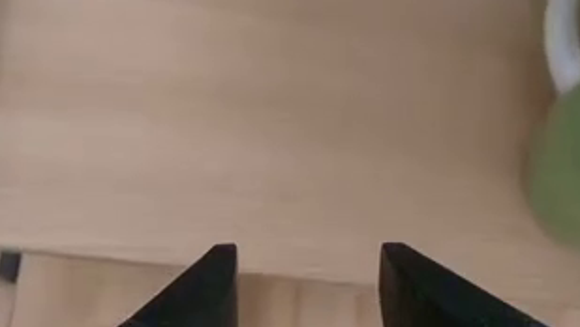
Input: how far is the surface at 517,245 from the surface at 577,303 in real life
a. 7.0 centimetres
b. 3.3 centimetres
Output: b
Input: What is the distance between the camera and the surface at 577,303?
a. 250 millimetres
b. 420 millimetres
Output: a
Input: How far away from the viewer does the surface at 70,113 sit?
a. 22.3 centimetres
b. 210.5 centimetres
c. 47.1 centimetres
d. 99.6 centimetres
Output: a
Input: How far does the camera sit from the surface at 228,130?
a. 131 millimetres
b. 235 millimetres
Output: b
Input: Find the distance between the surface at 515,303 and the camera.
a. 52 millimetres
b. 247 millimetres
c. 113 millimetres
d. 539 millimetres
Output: b
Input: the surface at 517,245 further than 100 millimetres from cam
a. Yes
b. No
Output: a
